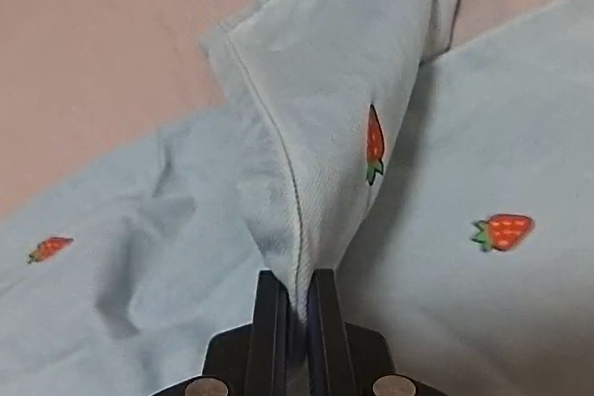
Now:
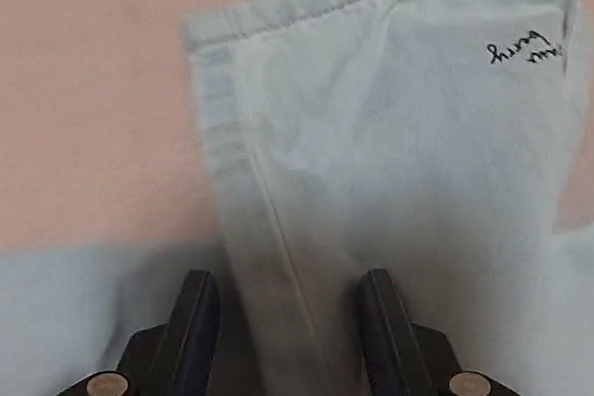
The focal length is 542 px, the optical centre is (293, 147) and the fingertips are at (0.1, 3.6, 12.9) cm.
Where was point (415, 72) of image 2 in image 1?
out of view
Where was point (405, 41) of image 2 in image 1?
out of view
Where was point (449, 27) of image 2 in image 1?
out of view
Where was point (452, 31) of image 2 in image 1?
out of view
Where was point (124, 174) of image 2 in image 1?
[179, 113]
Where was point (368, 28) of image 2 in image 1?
out of view
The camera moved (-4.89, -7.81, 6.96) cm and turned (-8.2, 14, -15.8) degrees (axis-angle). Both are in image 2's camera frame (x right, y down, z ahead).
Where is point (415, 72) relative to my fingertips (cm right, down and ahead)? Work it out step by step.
Same point in image 1: out of view, so can't triangulate
Depth ~ 15.4 cm
Right of the camera = (x - centre x) * depth / focal length = (415 - 293) * 15.4 / 542 = 3.5 cm
Down from the camera = (y - centre y) * depth / focal length = (72 - 147) * 15.4 / 542 = -2.1 cm
From the fingertips = (right, down, depth) - fingertips = (3.5, -2.1, 15.4) - (0.1, 3.6, 12.9) = (3.4, -5.7, 2.5) cm
Would closing now pinch that exact spot? no
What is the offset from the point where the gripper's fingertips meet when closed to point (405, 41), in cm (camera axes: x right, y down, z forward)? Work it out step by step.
Same point in image 1: out of view, so can't triangulate
Depth ~ 15.9 cm
Right of the camera = (x - centre x) * depth / focal length = (405 - 293) * 15.9 / 542 = 3.3 cm
Down from the camera = (y - centre y) * depth / focal length = (41 - 147) * 15.9 / 542 = -3.1 cm
From the fingertips = (right, down, depth) - fingertips = (3.3, -3.1, 15.9) - (0.1, 3.6, 12.9) = (3.2, -6.7, 3.0) cm
Would closing now pinch that exact spot? no
